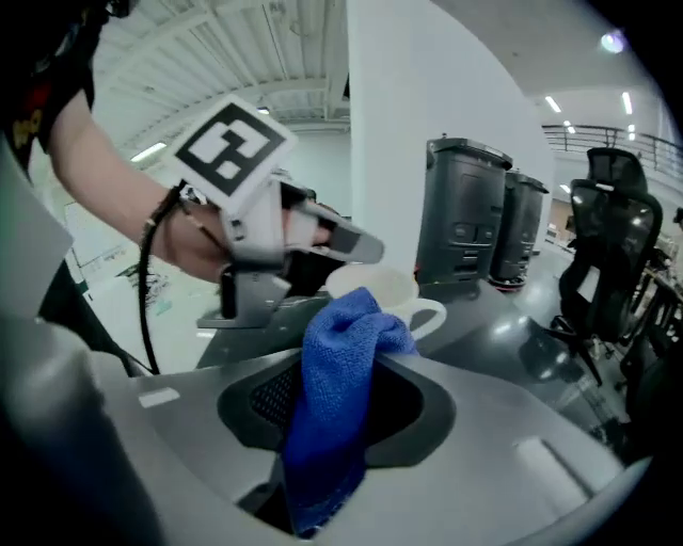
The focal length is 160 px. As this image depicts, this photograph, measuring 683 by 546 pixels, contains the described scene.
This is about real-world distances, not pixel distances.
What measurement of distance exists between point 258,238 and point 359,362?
0.088 metres

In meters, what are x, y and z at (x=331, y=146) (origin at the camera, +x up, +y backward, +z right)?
(2.771, -3.068, -0.218)

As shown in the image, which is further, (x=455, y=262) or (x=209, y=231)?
(x=455, y=262)

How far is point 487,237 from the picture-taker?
76.9 cm

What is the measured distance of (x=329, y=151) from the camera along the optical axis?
3.115m

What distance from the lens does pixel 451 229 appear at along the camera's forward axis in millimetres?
759

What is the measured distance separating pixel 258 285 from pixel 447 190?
3.093ft

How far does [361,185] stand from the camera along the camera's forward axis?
53.5 centimetres

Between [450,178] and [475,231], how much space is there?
33.8 centimetres

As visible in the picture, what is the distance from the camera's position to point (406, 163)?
1.573 ft

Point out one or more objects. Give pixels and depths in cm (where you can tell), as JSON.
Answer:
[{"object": "white mug", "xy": [383, 291]}, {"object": "blue cloth", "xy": [338, 373], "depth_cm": 7.5}]

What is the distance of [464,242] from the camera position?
78.1 cm

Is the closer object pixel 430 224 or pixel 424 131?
pixel 424 131

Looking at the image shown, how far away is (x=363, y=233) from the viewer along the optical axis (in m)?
0.140

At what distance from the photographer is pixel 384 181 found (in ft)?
1.659

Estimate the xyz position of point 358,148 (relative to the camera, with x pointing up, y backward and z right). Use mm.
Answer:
(455, -514, 63)

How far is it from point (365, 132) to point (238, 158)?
0.541 metres

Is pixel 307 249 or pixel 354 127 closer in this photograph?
pixel 307 249
